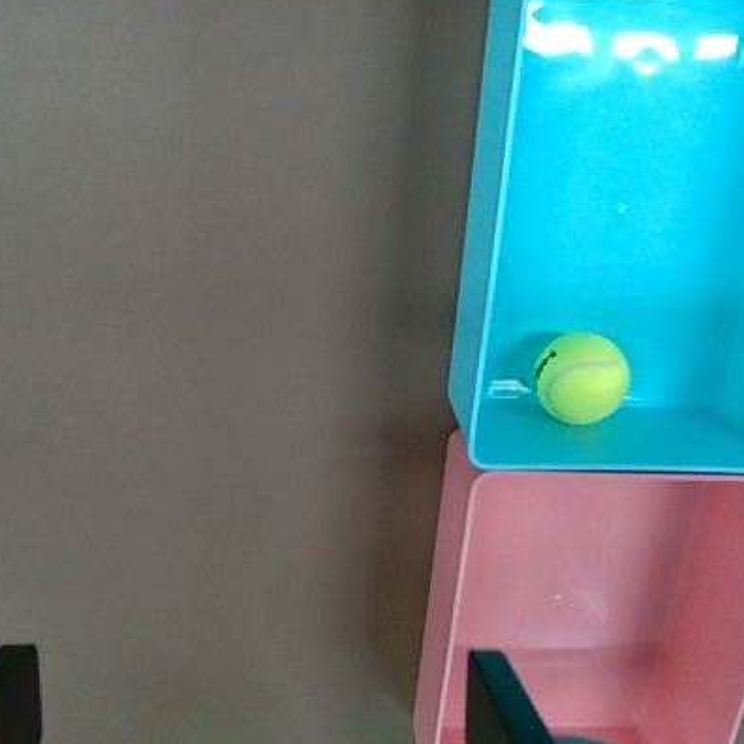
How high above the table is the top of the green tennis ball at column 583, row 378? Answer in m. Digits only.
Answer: 0.055
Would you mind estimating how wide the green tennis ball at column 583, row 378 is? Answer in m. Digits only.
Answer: 0.065
